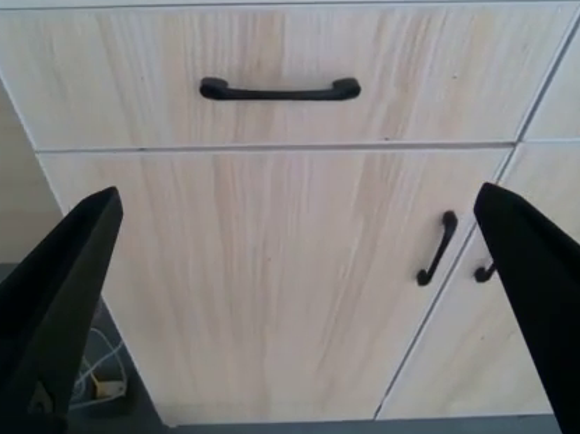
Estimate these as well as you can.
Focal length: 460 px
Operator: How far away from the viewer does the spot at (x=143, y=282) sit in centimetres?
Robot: 57.6 centimeters
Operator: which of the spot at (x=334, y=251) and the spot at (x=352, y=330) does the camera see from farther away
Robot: the spot at (x=352, y=330)
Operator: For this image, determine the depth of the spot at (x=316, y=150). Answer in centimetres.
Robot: 40.9 centimeters
